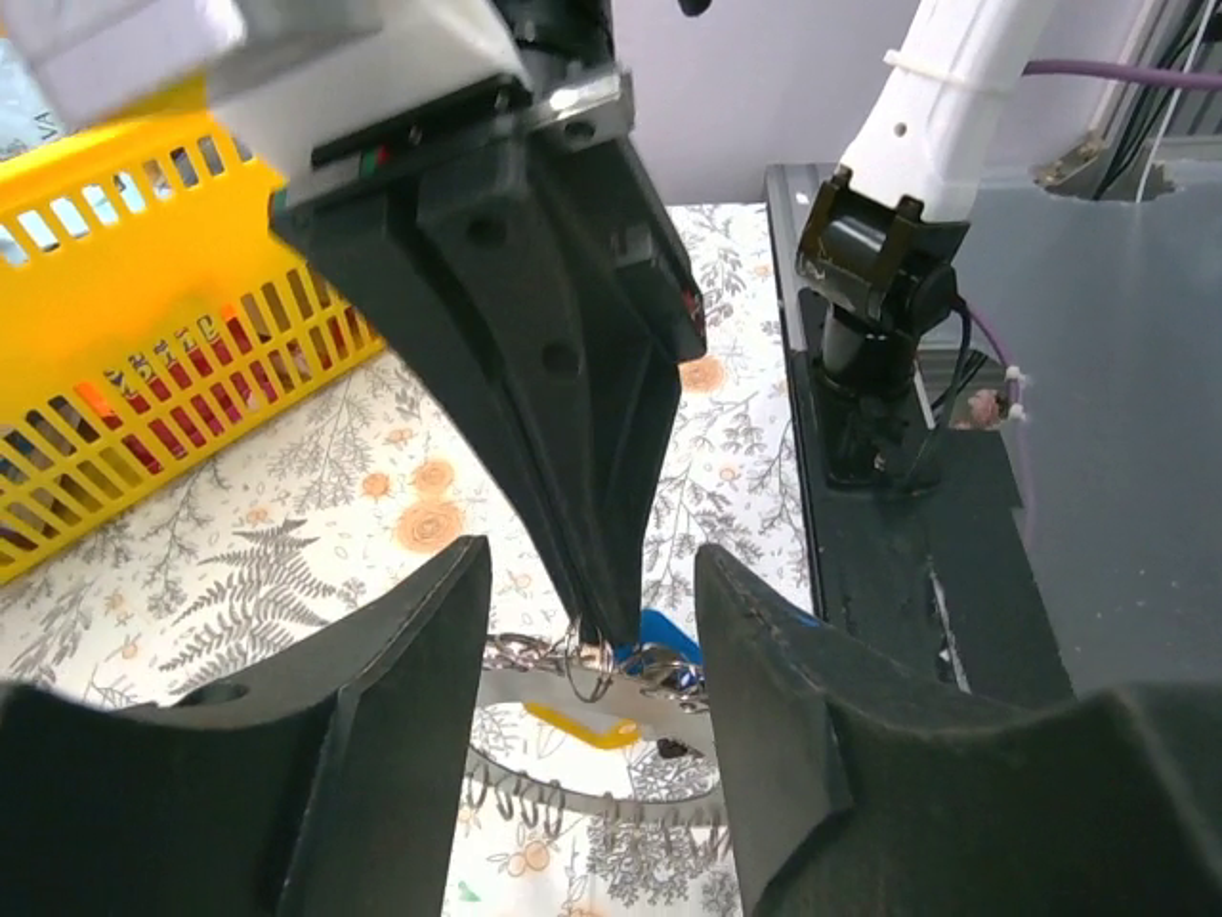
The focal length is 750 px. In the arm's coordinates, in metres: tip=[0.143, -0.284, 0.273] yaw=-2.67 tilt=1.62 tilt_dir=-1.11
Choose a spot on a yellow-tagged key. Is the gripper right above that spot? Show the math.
Yellow-tagged key: at (625, 734)
Where the gripper would land: (613, 701)
Offset right in the image ~ 0.002 m
Offset up in the image ~ 0.000 m
Image right, in the arm's axes = (cos(yaw), sin(yaw)) = (cos(-2.67), sin(-2.67)) = (-0.891, -0.454)
Image up, in the arm's axes = (-sin(yaw), cos(yaw)) = (0.454, -0.891)
Move = offset right * image right + offset up * image up = 0.002 * (-0.891, -0.454) + 0.000 * (0.454, -0.891) = (-0.002, -0.001) m
Goal = tip + move = (0.143, -0.284) + (-0.002, -0.001) = (0.141, -0.285) m
Length of the move = sqrt((-0.002)**2 + (-0.001)**2) = 0.002 m
Lined up (within 0.02 m)? 0.002 < 0.02, so yes
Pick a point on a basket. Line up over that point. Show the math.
Basket: at (163, 329)
Where the gripper would land: (613, 701)
Offset right in the image ~ -0.272 m
Offset up in the image ~ 0.274 m
Image right, in the arm's axes = (cos(yaw), sin(yaw)) = (cos(-2.67), sin(-2.67)) = (-0.891, -0.454)
Image up, in the arm's axes = (-sin(yaw), cos(yaw)) = (0.454, -0.891)
Move = offset right * image right + offset up * image up = -0.272 * (-0.891, -0.454) + 0.274 * (0.454, -0.891) = (0.367, -0.121) m
Goal = tip + move = (0.143, -0.284) + (0.367, -0.121) = (0.510, -0.405) m
Length of the move = sqrt(0.367**2 + (-0.121)**2) = 0.386 m
Lined up before the move (within 0.02 m)? 0.386 >= 0.02, so no
